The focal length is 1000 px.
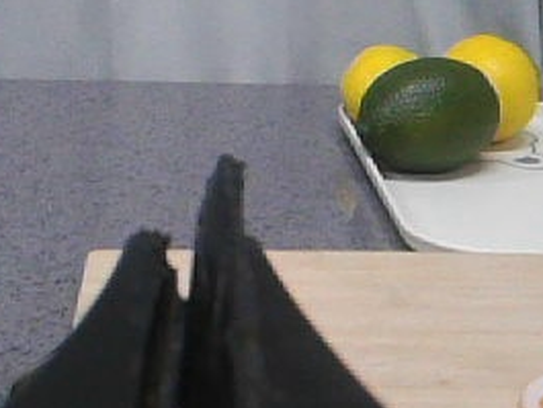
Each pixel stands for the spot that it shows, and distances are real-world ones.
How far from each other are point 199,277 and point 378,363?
23.9 centimetres

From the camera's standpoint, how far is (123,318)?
0.10 meters

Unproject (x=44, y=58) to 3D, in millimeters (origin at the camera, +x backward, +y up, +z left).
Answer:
(-762, 112, 176)

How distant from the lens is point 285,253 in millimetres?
436

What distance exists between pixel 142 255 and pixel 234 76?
68.3 centimetres

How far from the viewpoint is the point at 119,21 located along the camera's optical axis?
2.494ft

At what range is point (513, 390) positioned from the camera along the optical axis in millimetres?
345

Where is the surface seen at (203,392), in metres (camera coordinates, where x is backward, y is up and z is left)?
(-0.105, -0.019, 0.007)

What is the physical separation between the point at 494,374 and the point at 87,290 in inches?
6.01

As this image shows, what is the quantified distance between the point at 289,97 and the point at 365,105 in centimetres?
18.5

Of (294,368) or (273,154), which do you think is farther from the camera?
(273,154)

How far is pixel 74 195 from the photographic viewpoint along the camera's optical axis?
0.54m

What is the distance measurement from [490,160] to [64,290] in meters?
0.30

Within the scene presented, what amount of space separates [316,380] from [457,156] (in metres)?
0.50

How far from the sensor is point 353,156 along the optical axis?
2.039ft

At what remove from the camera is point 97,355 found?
0.09 metres

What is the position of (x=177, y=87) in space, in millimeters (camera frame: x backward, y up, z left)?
(-773, 90, 73)

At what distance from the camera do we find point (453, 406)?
1.092 feet

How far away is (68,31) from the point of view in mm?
757
